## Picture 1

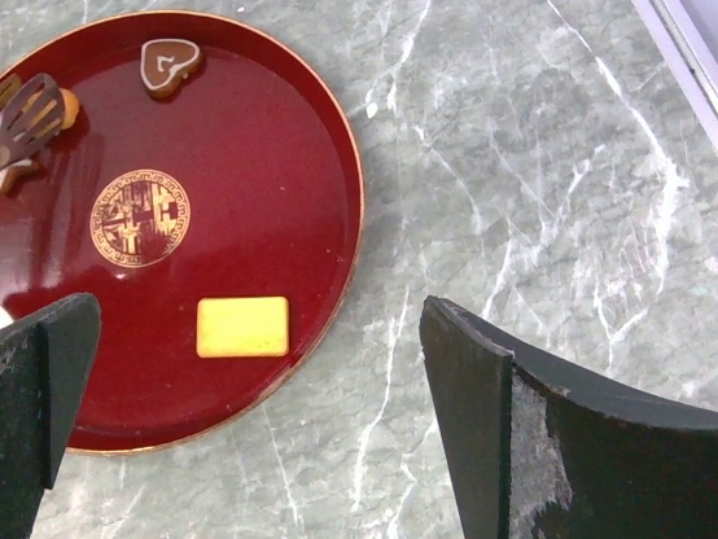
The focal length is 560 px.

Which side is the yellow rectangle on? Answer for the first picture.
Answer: Left.
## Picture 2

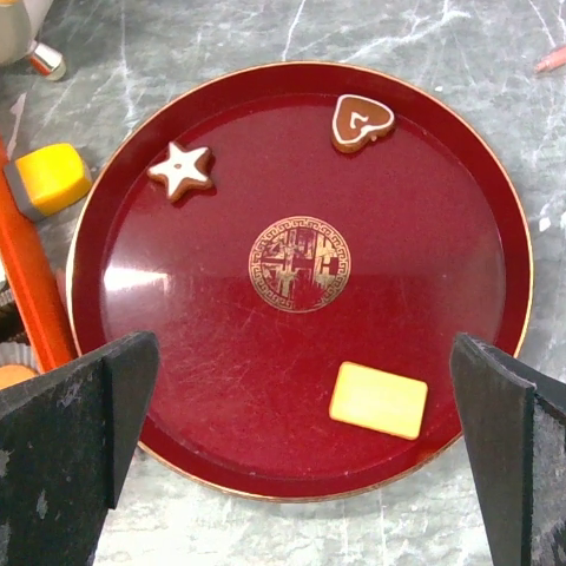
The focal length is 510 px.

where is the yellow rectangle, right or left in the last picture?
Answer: Right.
